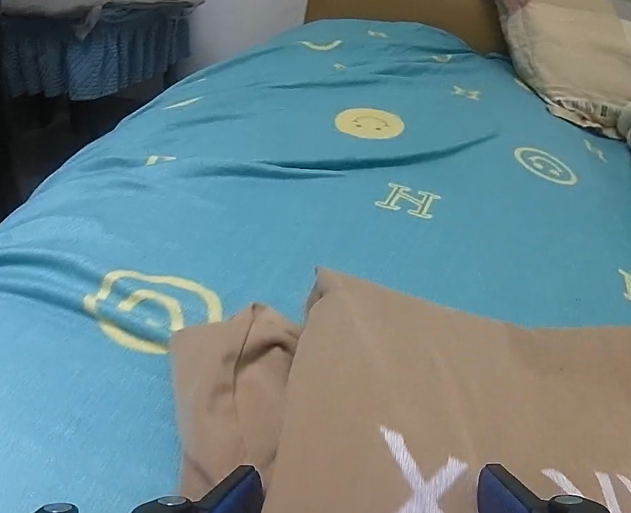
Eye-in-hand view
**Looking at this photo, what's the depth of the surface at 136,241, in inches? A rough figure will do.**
Roughly 12in.

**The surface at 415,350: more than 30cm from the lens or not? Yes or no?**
no

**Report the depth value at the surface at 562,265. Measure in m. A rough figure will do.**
Estimated at 0.37m.

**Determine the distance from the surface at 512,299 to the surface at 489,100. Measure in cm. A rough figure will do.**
Roughly 45cm in a straight line.

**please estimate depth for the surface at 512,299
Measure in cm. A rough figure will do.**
Estimated at 32cm.

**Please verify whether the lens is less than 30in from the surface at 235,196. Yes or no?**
yes

